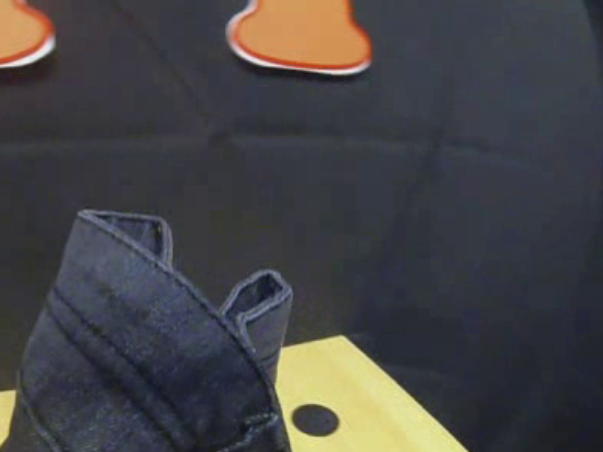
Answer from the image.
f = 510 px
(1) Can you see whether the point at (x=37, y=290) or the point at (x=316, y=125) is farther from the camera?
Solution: the point at (x=316, y=125)
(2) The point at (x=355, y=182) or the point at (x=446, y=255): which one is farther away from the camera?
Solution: the point at (x=446, y=255)
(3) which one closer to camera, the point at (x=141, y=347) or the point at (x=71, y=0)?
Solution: the point at (x=141, y=347)
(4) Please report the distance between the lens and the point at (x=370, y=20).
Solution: 0.483 meters
